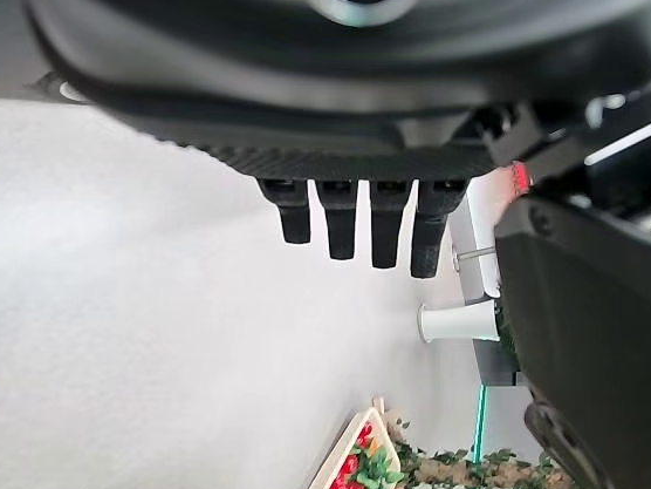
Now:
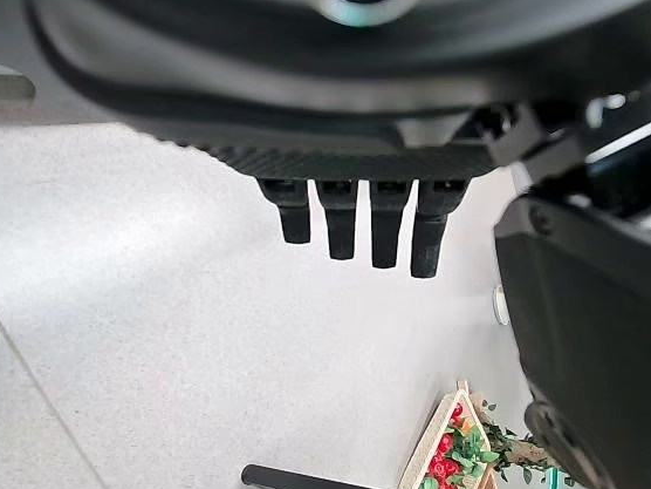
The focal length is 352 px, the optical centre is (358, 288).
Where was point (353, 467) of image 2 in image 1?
out of view
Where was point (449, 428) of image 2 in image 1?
[355, 449]
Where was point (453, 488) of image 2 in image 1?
out of view
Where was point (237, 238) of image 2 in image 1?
[103, 235]
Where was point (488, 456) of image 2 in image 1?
[394, 477]
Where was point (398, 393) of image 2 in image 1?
[304, 412]
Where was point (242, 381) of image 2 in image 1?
[94, 401]
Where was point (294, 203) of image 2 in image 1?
on the gripper
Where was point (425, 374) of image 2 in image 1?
[338, 392]
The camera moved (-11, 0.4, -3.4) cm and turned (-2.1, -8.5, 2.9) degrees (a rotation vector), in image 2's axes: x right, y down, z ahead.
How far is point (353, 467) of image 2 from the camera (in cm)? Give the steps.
Match in image 1: out of view, so can't triangulate
Estimated depth ~ 87.8 cm
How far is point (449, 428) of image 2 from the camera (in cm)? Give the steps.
Match in image 1: (355, 449)
Lens distortion: small
With the camera's turn undone = (355, 449) rotated by (2.1, 8.5, -2.9) degrees = (415, 434)
Shift in x = 415 - 449 = -34 px
Pixels from centre = 415 - 358 = 57 px
Depth = (focal length * move right - pixels from centre * move ahead) / shift = (352 * (-11) - 57 * (-3.4)) / (-34) = (-3872 - (-193.8)) / (-34) = -3678.2 / (-34) = 108.2 cm
